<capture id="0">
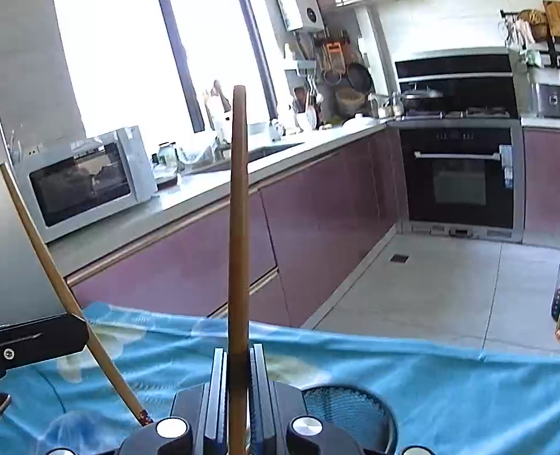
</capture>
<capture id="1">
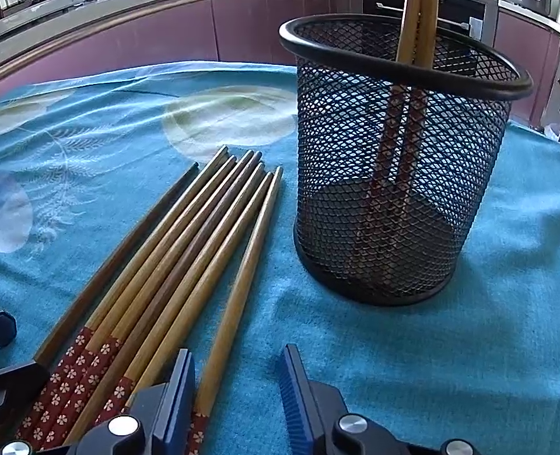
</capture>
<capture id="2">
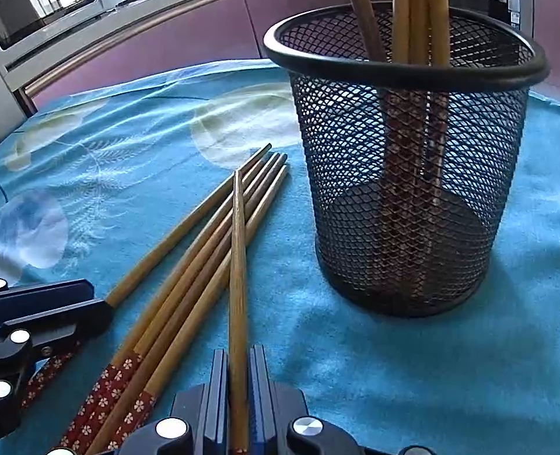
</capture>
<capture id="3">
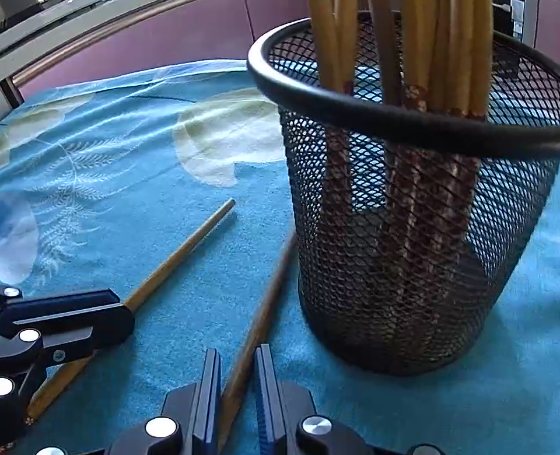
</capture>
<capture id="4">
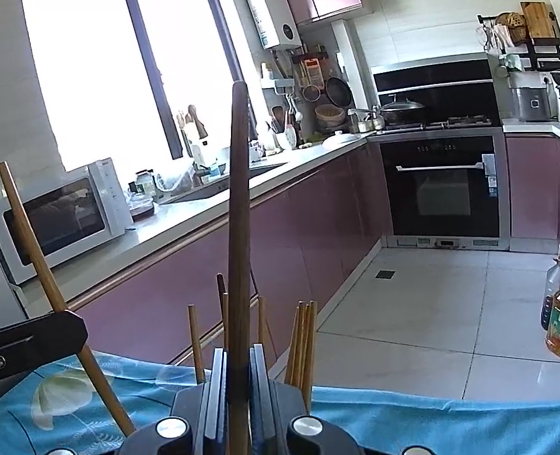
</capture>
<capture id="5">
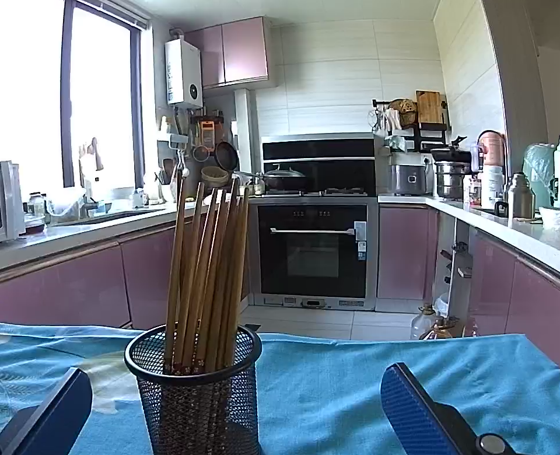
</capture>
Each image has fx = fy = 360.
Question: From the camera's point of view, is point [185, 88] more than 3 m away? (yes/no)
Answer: no

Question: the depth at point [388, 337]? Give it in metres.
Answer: 2.02 m

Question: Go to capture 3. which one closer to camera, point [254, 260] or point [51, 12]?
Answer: point [254, 260]

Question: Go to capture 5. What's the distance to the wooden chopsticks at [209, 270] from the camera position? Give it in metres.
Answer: 0.26 m

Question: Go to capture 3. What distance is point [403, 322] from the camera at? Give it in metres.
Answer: 0.10 m

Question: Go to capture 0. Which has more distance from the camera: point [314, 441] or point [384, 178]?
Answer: point [384, 178]

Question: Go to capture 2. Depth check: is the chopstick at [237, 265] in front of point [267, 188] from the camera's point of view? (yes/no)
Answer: yes

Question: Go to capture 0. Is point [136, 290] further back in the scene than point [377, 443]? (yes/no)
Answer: yes

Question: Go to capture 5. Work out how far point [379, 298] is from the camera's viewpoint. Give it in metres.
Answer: 2.40 m

